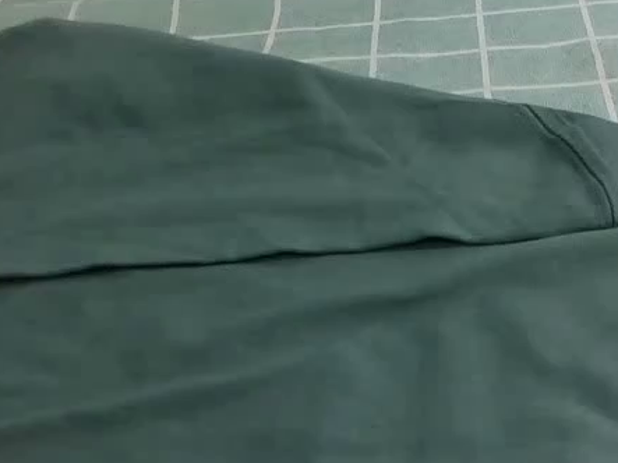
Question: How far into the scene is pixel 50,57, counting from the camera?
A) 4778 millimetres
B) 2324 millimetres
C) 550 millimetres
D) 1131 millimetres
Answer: C

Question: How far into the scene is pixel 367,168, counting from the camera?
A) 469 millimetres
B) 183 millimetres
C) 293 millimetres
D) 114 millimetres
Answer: A

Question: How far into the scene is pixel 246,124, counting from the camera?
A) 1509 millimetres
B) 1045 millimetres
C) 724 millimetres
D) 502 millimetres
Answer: D

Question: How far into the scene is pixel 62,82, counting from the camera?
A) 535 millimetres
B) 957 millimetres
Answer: A

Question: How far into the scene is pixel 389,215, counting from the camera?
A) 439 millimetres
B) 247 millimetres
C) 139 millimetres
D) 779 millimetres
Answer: A

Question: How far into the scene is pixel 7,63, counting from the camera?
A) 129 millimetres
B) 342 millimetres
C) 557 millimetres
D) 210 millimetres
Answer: C

